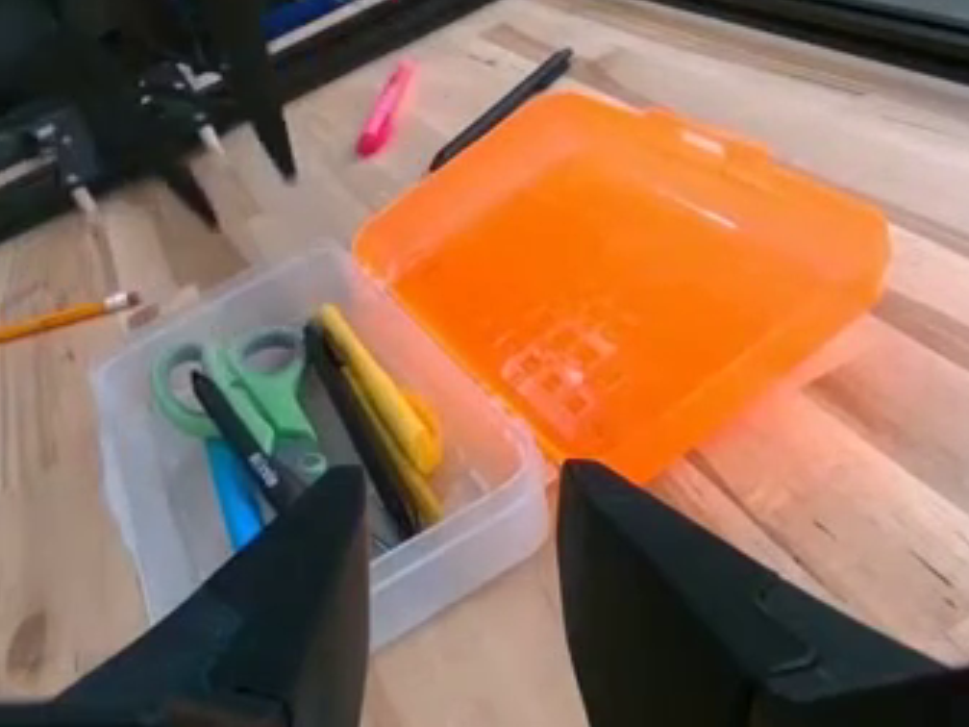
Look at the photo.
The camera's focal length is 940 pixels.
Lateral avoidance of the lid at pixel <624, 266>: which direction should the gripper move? left
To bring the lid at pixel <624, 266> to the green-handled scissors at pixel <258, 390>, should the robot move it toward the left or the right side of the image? left
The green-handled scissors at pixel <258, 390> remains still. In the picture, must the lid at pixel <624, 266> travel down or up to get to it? down
